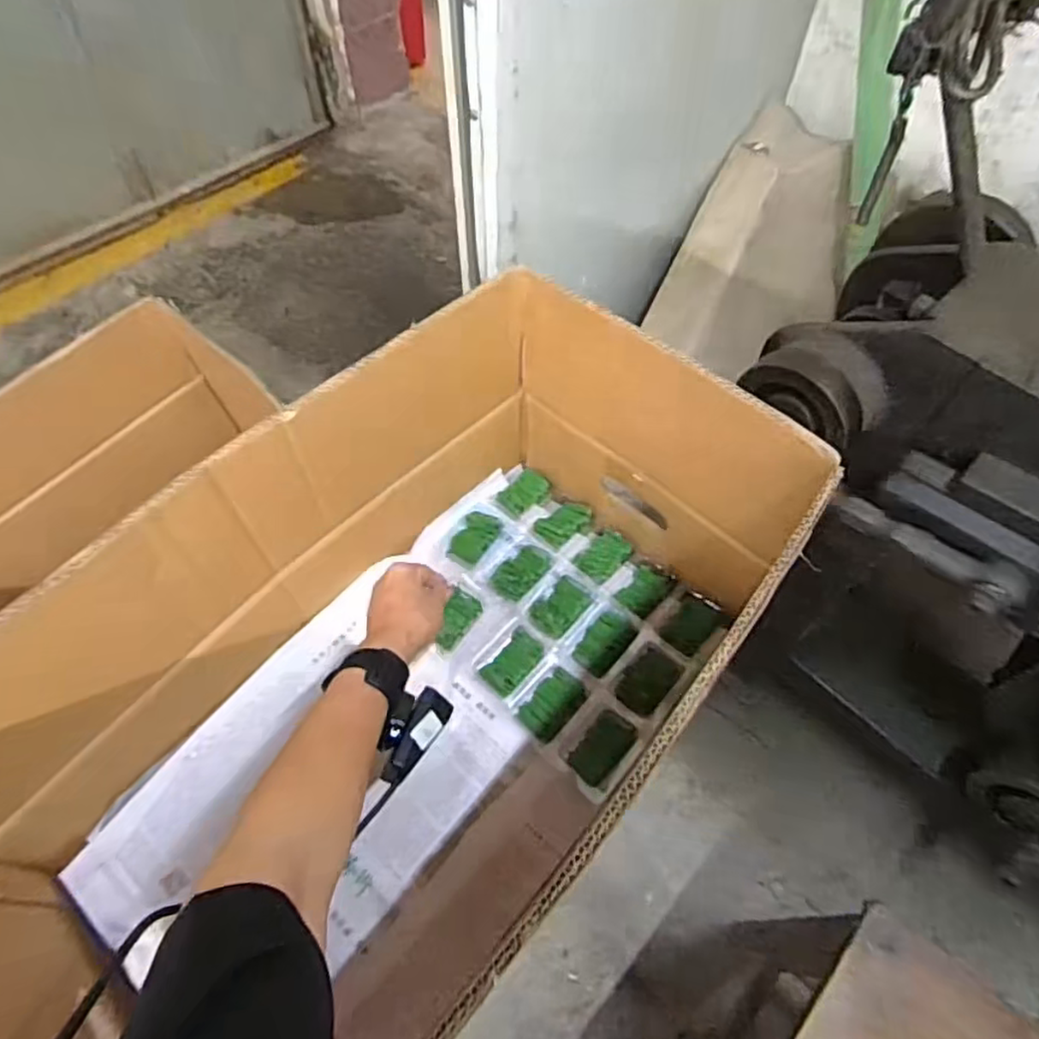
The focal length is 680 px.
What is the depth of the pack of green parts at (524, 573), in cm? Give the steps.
Endpoints: (497, 594), (542, 549)
True span: about 6.7 cm
Span in the image = sqrt((542 - 497)^2 + (594 - 549)^2) = 64 px
Depth = focal length * true span / span in the image = 680 * 6.7 / 64 = 71.2 cm
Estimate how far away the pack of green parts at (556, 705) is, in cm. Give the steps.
Endpoints: (575, 677), (528, 731)
True span: about 6.7 cm
Span in the image = sqrt((575 - 528)^2 + (731 - 677)^2) = 72 px
Depth = focal length * true span / span in the image = 680 * 6.7 / 72 = 63.3 cm
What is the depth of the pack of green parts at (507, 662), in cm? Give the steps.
Endpoints: (536, 638), (491, 689)
True span: about 6.7 cm
Span in the image = sqrt((536 - 491)^2 + (689 - 638)^2) = 68 px
Depth = focal length * true span / span in the image = 680 * 6.7 / 68 = 67.0 cm
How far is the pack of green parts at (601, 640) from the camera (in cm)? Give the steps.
Endpoints: (624, 617), (582, 667)
True span: about 6.5 cm
Span in the image = sqrt((624 - 582)^2 + (667 - 617)^2) = 65 px
Depth = focal length * true span / span in the image = 680 * 6.5 / 65 = 68.0 cm
